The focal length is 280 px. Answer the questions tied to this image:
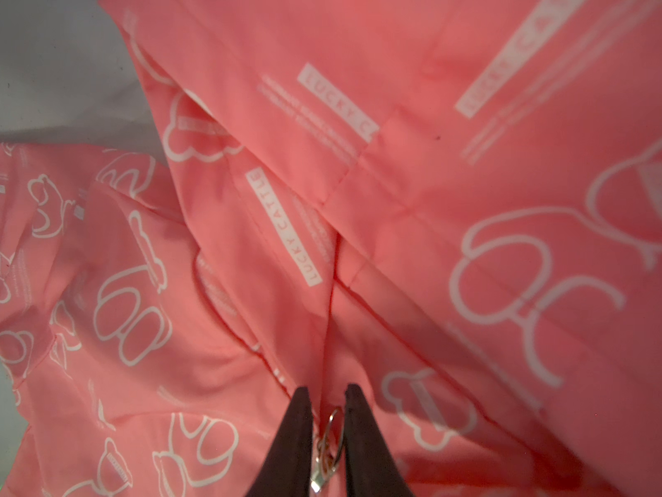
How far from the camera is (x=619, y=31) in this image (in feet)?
0.220

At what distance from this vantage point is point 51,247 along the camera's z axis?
16.9cm

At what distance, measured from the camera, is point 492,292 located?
0.287ft

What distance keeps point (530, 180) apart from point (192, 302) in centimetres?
13.1

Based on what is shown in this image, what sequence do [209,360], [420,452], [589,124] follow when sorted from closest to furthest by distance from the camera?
1. [589,124]
2. [420,452]
3. [209,360]

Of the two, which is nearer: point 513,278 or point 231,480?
point 513,278

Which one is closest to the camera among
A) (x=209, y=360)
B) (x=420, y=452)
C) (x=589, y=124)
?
(x=589, y=124)

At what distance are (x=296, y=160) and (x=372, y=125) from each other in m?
0.027

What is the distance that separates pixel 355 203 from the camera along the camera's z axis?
9.5cm

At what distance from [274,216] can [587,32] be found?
0.098m

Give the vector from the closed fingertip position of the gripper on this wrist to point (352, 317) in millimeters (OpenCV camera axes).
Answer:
(10, -25, 12)

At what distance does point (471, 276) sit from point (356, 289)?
40 mm

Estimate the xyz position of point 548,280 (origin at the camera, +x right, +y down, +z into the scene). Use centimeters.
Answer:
(6.3, 0.9, 8.3)

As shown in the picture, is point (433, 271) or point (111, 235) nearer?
point (433, 271)

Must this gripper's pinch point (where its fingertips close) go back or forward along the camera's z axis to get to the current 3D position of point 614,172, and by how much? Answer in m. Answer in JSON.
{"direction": "back", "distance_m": 0.021}

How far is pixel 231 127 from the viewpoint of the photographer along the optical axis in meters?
0.096

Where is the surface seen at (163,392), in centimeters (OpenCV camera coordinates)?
(-7.7, 6.1, 12.6)

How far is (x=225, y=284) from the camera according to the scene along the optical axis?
10.9cm

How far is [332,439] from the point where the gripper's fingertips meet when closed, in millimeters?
17

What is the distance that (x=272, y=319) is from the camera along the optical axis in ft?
0.350

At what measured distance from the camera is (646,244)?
0.244 feet

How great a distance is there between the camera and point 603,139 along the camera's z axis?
74 millimetres

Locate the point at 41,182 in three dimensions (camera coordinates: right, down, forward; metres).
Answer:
(-0.184, -0.039, 0.171)

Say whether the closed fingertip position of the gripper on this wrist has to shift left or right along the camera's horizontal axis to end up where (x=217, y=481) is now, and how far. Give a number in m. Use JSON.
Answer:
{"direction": "left", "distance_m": 0.051}

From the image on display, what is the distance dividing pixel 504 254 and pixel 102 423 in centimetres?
21.8

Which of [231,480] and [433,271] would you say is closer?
[433,271]

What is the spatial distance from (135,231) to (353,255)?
10.1cm
